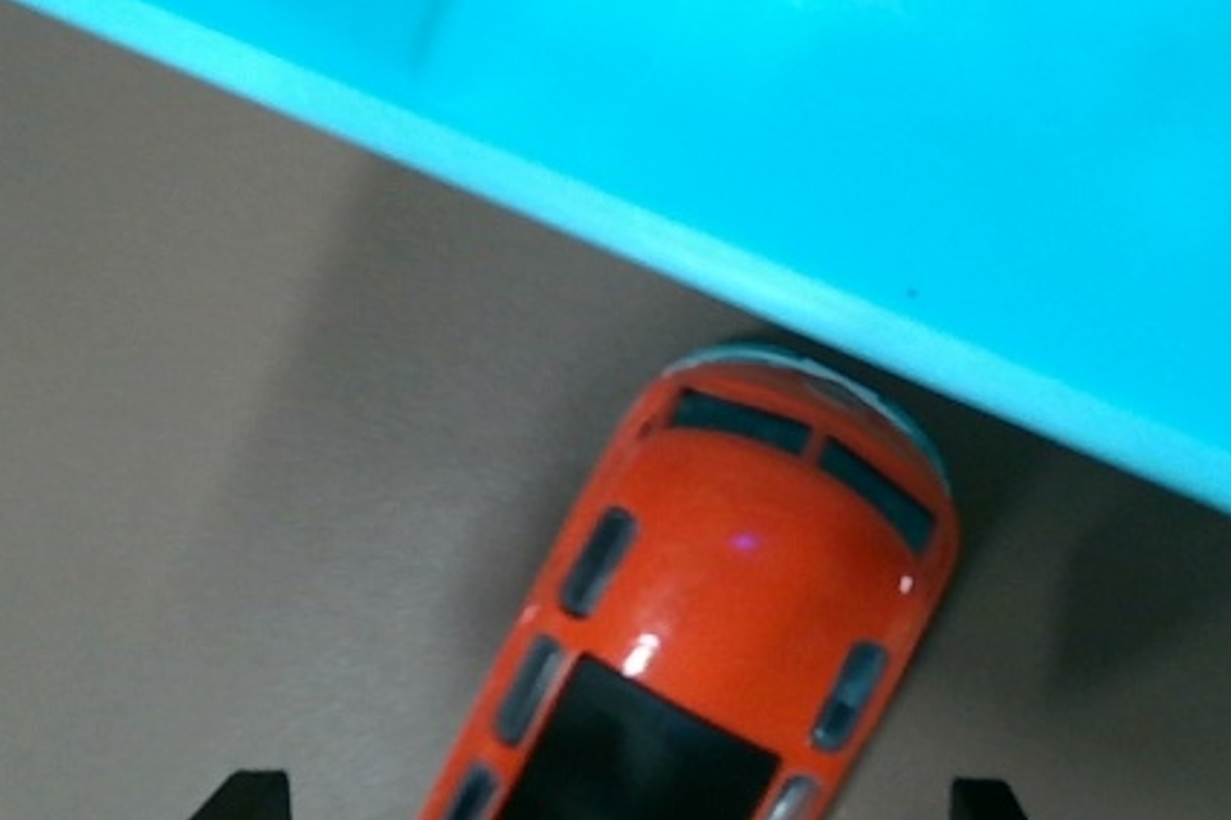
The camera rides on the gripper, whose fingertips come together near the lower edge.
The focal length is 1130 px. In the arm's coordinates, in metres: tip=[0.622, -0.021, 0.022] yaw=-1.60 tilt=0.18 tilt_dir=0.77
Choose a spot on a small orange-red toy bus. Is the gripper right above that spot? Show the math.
Small orange-red toy bus: pixel (656, 769)
Where the gripper would land: (631, 803)
Gap right in the picture ≈ 0.008 m
Gap up in the picture ≈ 0.014 m
Picture right, in the arm's axes = (cos(yaw), sin(yaw)) = (cos(-1.60), sin(-1.60)) = (-0.029, -1.000)
Picture up, in the arm's axes = (-sin(yaw), cos(yaw)) = (1.000, -0.029)
Move = gap right × picture right + gap up × picture up = 0.008 × (-0.029, -1.000) + 0.014 × (1.000, -0.029) = (0.014, -0.008) m
Target = tip + move = (0.622, -0.021) + (0.014, -0.008) = (0.636, -0.029) m
Distance to move = √(0.014² + (-0.008)²) = 0.016 m
Lined up (within 0.02 m)? 0.016 < 0.02, so yes
